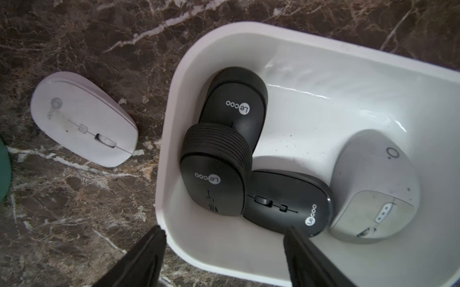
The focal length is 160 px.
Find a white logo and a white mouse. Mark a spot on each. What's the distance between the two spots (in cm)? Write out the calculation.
White logo: pixel (213, 177), depth ≈ 11.9 cm
White mouse: pixel (75, 113), depth ≈ 13.9 cm
Gap across the image ≈ 12.9 cm
Depth gap = 13.9 - 11.9 = 2.0 cm
Total distance = √(gap across the image² + depth gap²) = √(12.9² + 2.0²) = 13.1 cm
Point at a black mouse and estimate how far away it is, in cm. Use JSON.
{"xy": [290, 197], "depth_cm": 15.4}
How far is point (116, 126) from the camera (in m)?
0.149
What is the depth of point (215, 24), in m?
0.154
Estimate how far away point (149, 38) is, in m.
0.156
